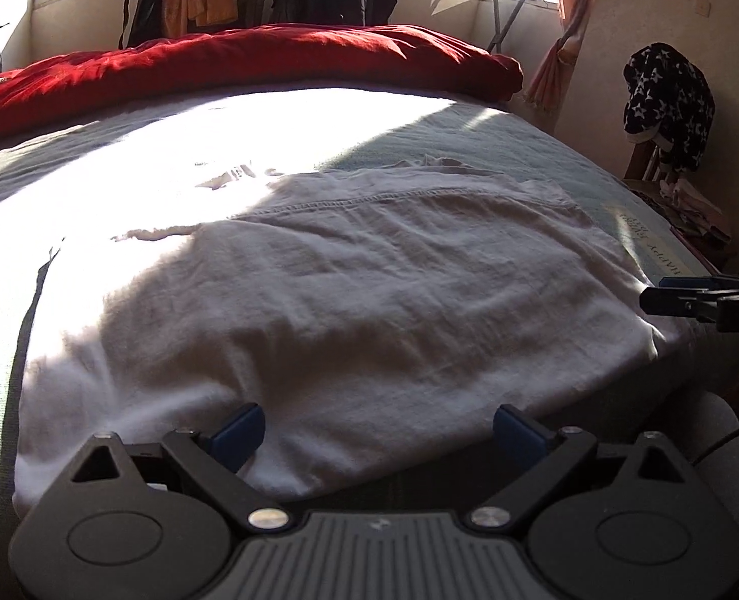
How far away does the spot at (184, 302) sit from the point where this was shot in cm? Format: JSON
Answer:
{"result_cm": 17.7}
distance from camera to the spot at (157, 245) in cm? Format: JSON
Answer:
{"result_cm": 21.1}
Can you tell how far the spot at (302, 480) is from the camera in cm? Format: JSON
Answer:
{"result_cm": 13.1}
